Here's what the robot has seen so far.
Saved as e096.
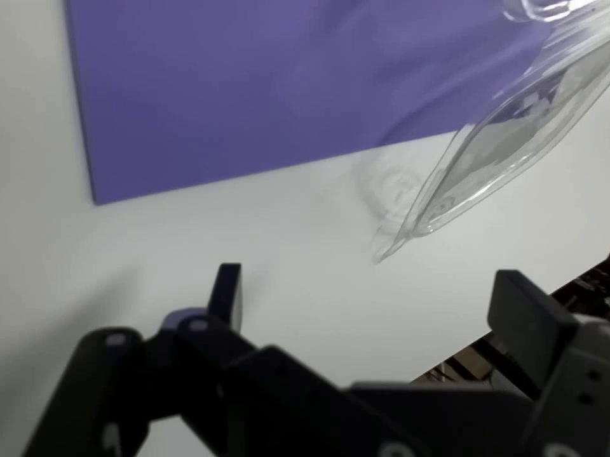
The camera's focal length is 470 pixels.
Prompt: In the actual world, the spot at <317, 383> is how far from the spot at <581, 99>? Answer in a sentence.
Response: The segment joining the spot at <317, 383> and the spot at <581, 99> has a length of 38.7cm.

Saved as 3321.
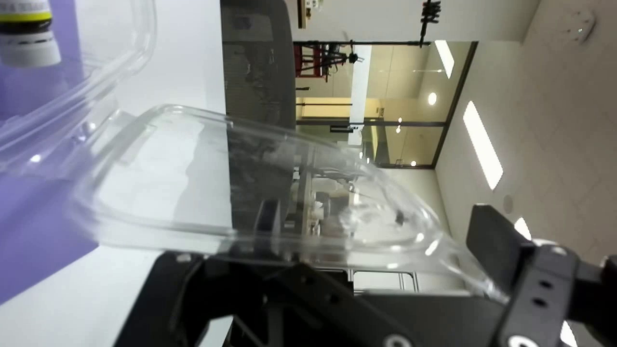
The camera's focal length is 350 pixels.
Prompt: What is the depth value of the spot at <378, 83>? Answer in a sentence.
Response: The depth of the spot at <378, 83> is 494.5cm.

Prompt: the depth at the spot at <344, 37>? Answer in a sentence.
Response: Measured from the camera, the spot at <344, 37> is 334.0cm away.

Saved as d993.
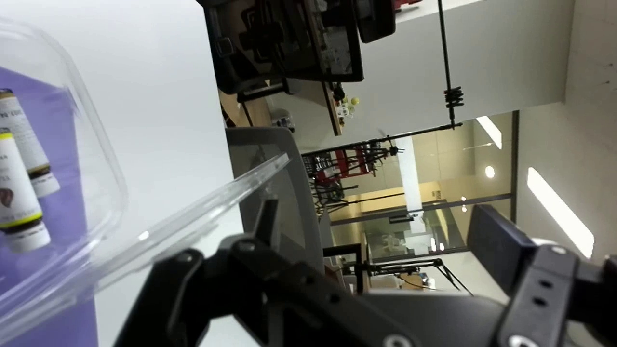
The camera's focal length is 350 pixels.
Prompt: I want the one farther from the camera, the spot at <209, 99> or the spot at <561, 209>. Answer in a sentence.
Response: Between the spot at <209, 99> and the spot at <561, 209>, the one lying at greater depth is the spot at <561, 209>.

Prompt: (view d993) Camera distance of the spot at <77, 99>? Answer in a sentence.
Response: From the lens, the spot at <77, 99> is about 33.2cm away.

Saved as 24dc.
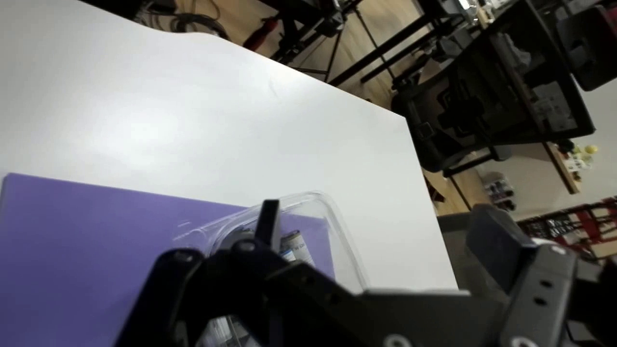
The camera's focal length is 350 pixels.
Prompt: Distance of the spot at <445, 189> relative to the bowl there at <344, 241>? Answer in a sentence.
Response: Taking depth into account, the bowl there at <344, 241> and the spot at <445, 189> are 214.9cm apart.

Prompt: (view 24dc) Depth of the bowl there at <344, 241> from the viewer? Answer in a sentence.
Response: Looking through the camera, the bowl there at <344, 241> is about 46.6cm away.

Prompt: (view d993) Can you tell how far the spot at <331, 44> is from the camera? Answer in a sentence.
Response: In camera coordinates, the spot at <331, 44> has a depth of 139.6cm.

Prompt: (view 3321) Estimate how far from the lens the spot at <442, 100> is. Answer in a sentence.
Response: The depth of the spot at <442, 100> is 513.6cm.

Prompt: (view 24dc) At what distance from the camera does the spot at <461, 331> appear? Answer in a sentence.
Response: Looking through the camera, the spot at <461, 331> is about 8.4cm away.

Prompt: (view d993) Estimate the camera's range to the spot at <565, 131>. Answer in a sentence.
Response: The depth of the spot at <565, 131> is 340.8cm.

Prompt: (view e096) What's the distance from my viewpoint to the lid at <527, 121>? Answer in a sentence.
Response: The image puts the lid at <527, 121> at a depth of 35.4cm.

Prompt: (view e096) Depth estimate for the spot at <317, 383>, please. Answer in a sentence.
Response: The range from the camera to the spot at <317, 383> is 8.8cm.

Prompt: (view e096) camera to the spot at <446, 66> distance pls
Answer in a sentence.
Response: The spot at <446, 66> sits 26.8cm from the camera.

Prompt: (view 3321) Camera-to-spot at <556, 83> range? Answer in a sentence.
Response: The range from the camera to the spot at <556, 83> is 292.5cm.

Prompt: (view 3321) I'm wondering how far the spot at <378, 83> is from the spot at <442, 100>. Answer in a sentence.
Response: The straight-line distance between the spot at <442, 100> and the spot at <378, 83> is 100.0cm.

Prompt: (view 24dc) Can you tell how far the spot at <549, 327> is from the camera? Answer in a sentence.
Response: The distance from the camera to the spot at <549, 327> is 7.5cm.

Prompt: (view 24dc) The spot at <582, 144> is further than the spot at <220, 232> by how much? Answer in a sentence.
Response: Depth-wise, the spot at <582, 144> exceeds the spot at <220, 232> by 240.9cm.

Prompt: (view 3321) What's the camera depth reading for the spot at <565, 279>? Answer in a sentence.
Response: The spot at <565, 279> has a depth from the camera of 9.5cm.

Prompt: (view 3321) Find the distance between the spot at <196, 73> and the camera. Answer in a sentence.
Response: From where the picture was taken, the spot at <196, 73> is about 44.4cm away.

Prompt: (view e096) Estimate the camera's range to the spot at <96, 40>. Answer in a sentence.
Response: The image puts the spot at <96, 40> at a depth of 15.5cm.

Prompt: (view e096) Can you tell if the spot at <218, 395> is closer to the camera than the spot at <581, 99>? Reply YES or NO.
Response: YES.

